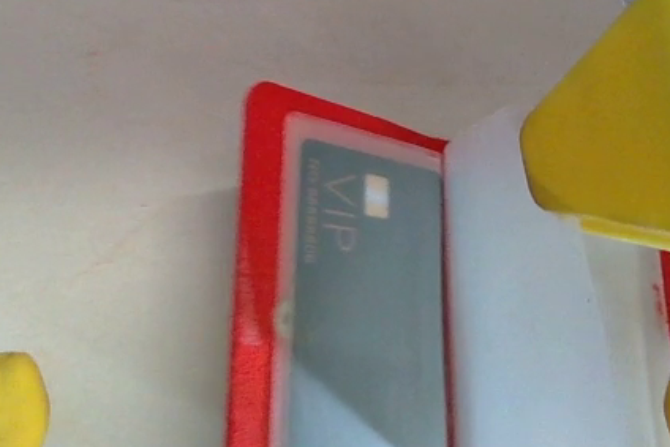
Input: gripper axis vs the dark credit card near (367, 327): inside 1 cm? Return JSON.
Output: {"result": false}
Input: Lateral offset direction of the red card holder near (252, 327) relative to the TCP: left or right? Return JSON.
Output: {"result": "left"}
Input: What's the approach-axis offset to the red card holder near (252, 327) from the fingertips in cm? Return JSON.
Output: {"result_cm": 3.5}
Input: Would the dark credit card near (367, 327) remain out ahead of the end effector after it moves 2 cm forward? Return JSON.
Output: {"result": true}
